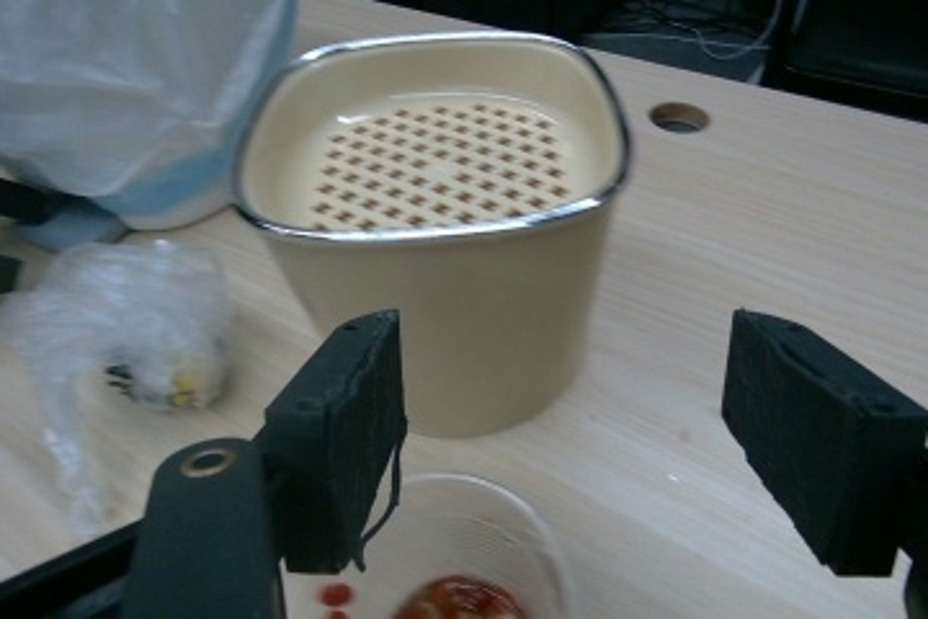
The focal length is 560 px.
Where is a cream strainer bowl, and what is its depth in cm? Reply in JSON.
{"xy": [434, 161], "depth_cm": 23.7}
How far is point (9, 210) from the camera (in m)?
0.351
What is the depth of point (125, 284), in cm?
25.3
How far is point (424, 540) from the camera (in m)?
0.229
